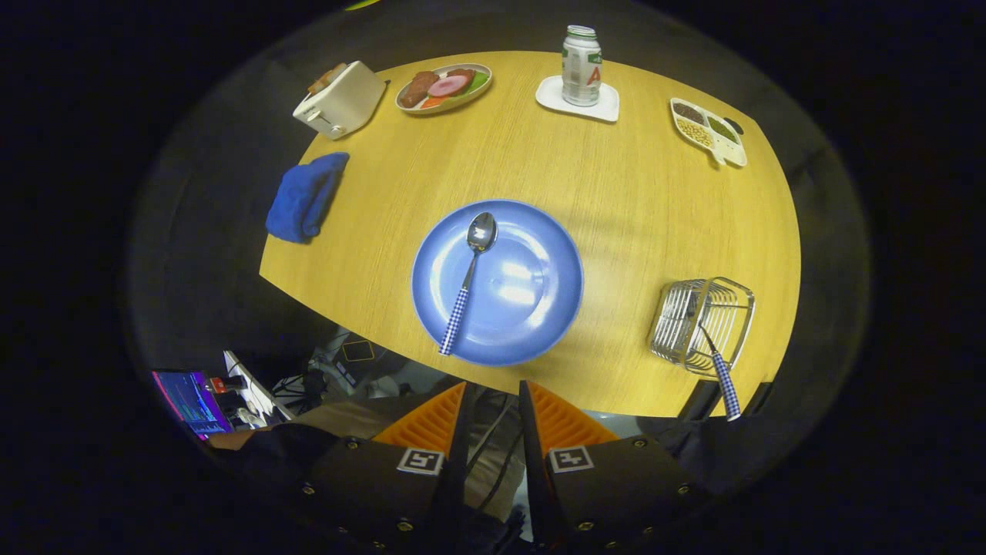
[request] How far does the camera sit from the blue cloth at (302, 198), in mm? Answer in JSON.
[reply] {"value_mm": 326}
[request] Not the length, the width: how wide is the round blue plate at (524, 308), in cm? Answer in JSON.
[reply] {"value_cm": 20.1}
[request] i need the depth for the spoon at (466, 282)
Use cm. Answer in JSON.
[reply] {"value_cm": 30.2}
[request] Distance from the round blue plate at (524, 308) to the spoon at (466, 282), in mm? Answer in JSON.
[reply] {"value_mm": 78}
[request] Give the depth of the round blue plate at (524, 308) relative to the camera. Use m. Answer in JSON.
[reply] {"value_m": 0.295}
